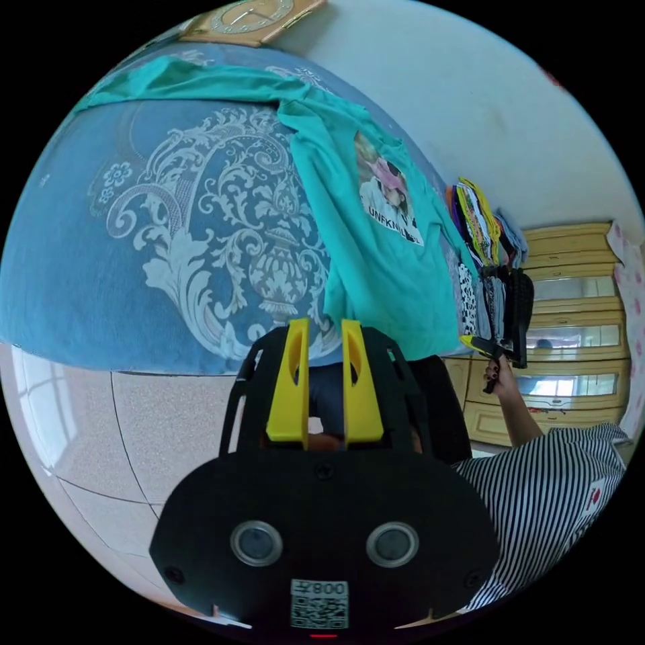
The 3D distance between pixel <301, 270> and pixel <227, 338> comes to 186 millimeters.
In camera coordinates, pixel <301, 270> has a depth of 357 millimeters.
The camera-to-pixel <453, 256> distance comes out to 1072 millimeters.
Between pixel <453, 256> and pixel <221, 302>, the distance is 1400 millimeters.
